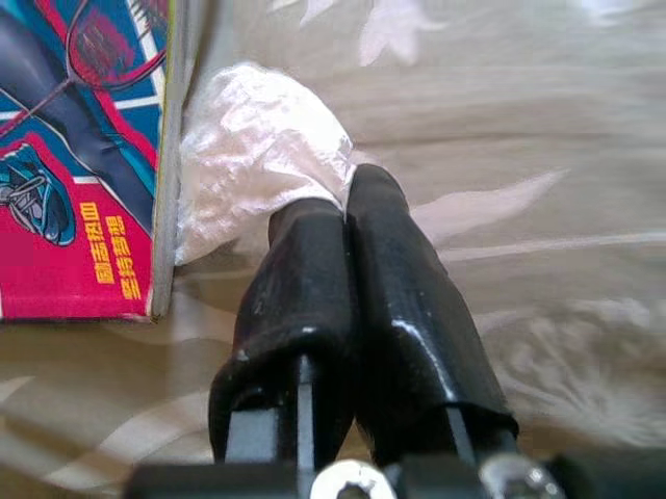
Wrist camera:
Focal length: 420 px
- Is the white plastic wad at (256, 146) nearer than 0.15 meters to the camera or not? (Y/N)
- Y
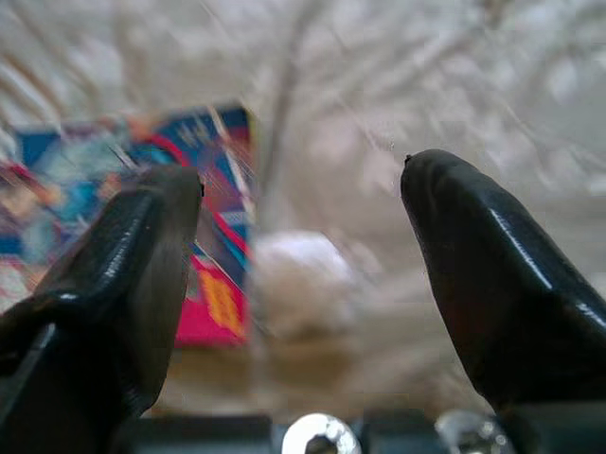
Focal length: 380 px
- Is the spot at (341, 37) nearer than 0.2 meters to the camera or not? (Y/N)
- N
